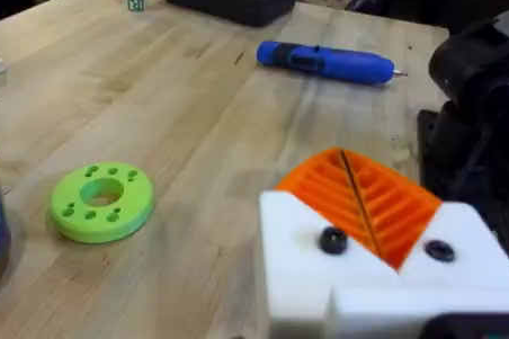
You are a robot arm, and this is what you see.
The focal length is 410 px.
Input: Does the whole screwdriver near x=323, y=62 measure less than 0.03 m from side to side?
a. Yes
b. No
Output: b
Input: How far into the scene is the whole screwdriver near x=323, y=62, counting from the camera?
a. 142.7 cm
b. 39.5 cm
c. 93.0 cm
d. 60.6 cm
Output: d
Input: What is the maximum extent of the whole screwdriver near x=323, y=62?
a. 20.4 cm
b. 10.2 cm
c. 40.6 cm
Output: a
